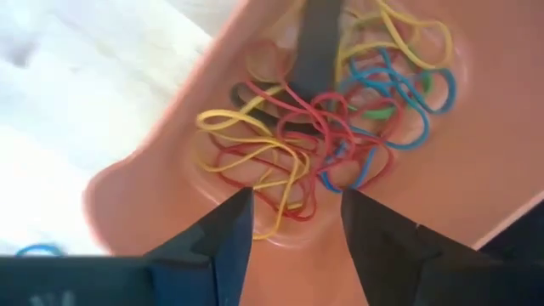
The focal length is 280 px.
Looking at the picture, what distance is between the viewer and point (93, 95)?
186 mm

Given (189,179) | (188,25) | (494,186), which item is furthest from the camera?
(189,179)

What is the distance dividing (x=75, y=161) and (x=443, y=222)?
24.0cm

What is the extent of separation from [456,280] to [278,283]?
0.140 m

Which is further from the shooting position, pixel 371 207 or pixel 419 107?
pixel 419 107

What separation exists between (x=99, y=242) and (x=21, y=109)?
139 mm

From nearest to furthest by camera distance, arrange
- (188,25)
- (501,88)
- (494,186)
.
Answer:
(494,186)
(501,88)
(188,25)

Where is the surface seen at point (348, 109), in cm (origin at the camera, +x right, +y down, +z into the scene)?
(4.5, -2.5, 16.2)

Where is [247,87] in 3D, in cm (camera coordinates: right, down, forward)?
(-1.4, -3.7, 16.3)

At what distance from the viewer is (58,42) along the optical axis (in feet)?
0.580

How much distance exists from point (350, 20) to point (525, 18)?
0.077 meters

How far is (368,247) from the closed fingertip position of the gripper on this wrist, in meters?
0.035

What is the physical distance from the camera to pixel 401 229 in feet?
0.226

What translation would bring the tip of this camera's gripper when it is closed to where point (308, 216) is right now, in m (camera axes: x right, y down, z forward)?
(0.015, 0.027, 0.085)

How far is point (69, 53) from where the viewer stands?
17.9 centimetres

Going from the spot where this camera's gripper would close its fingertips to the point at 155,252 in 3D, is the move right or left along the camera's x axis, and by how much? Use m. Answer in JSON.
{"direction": "left", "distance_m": 0.036}

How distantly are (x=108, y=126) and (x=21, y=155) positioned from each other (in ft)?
0.250

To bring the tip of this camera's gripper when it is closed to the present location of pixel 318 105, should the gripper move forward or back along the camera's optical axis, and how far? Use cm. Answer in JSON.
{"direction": "forward", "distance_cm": 4.0}

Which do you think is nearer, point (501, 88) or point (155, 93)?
point (501, 88)

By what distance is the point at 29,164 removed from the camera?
206 mm

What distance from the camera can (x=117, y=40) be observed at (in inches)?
6.85

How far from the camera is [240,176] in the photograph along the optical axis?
193 mm

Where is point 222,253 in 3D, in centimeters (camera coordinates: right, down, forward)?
(-1.1, 2.3, 6.2)

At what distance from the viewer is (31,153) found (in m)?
0.203

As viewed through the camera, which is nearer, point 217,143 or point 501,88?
point 501,88

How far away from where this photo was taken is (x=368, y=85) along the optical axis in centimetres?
15.7

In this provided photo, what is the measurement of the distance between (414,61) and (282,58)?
7.5 centimetres
